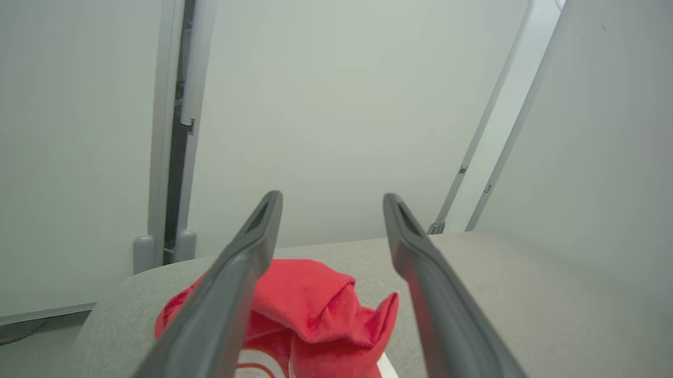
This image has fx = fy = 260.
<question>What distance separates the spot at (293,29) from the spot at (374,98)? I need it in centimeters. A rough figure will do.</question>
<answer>About 29 cm.</answer>
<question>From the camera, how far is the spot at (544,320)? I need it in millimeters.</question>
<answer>About 392 mm.</answer>
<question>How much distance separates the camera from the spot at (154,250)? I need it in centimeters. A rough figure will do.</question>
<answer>About 56 cm.</answer>
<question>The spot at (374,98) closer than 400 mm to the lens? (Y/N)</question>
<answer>N.</answer>
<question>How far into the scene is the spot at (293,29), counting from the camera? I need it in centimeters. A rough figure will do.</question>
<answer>About 53 cm.</answer>
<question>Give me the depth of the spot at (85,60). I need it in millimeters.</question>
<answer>About 373 mm.</answer>
